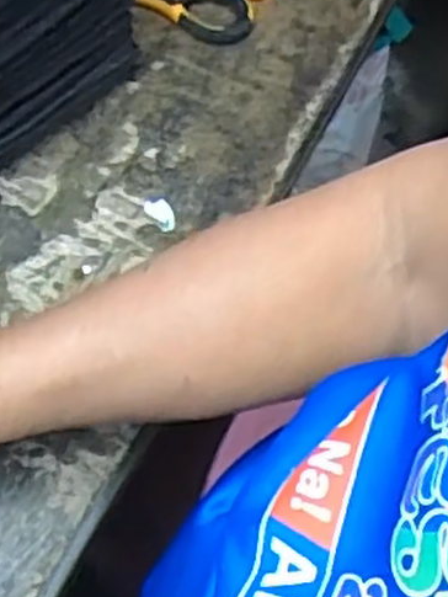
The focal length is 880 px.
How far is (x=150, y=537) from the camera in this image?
3.151 feet

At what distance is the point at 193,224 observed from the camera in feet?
1.647

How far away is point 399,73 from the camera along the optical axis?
5.199ft

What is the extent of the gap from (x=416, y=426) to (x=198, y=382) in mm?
121

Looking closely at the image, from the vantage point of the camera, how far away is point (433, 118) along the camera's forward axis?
163.3 centimetres

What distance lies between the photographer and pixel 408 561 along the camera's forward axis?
0.237 metres

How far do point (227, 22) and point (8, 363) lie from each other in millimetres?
315

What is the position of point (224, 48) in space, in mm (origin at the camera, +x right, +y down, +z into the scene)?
(-1, -161, 573)

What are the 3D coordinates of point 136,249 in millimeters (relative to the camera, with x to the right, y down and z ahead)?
(-50, -27, 488)

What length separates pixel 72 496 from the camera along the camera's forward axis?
410 millimetres

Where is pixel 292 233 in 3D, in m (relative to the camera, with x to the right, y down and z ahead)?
(0.027, -0.026, 0.361)

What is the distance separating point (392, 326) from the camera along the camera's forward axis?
1.171 feet

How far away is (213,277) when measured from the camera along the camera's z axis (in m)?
0.362

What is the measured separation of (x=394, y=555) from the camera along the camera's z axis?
240mm
